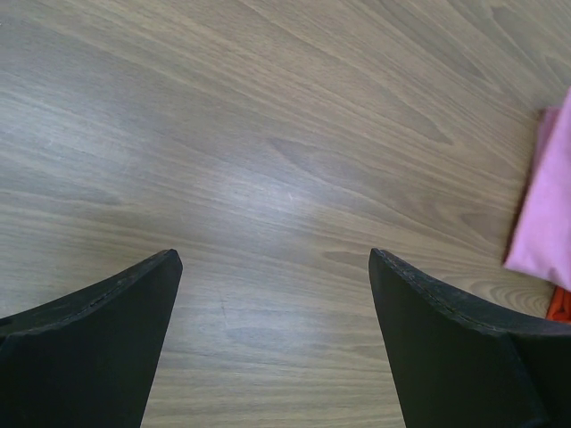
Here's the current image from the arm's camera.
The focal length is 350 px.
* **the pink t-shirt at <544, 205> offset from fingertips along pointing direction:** 182 millimetres
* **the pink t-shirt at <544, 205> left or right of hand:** right
